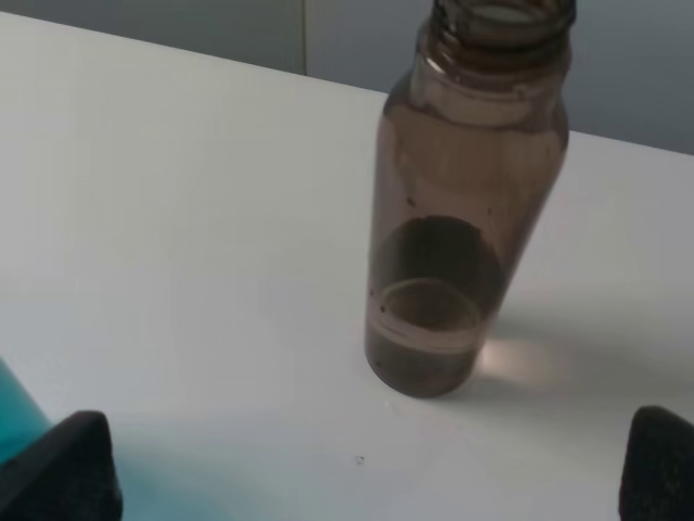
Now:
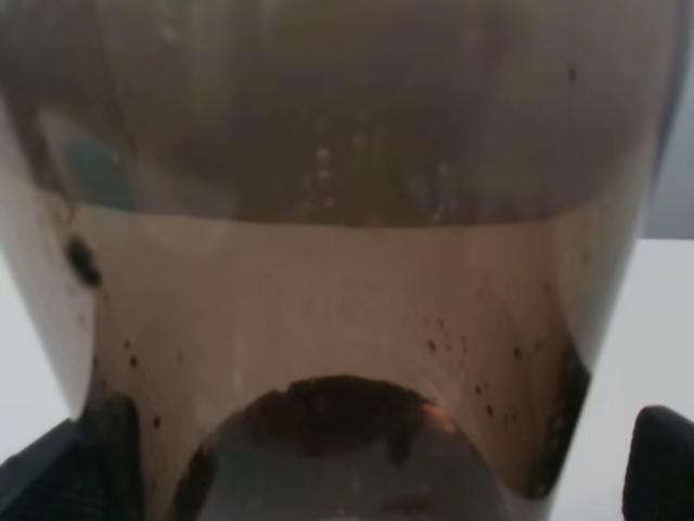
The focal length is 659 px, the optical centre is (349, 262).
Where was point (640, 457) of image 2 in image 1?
on the gripper
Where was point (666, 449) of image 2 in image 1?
on the gripper
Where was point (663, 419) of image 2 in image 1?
on the gripper
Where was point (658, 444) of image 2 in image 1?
on the gripper
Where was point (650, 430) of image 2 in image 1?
on the gripper
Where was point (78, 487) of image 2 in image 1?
on the gripper
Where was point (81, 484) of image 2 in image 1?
on the gripper
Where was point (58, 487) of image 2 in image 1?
on the gripper
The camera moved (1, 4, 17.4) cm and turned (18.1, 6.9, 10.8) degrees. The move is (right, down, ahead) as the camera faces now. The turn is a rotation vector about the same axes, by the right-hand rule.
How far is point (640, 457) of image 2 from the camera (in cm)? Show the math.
Same point in image 1: it moves with the camera, so can't triangulate
Depth by eye ≈ 11.2 cm
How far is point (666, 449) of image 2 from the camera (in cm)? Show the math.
Same point in image 1: it moves with the camera, so can't triangulate
Depth by eye ≈ 10.3 cm
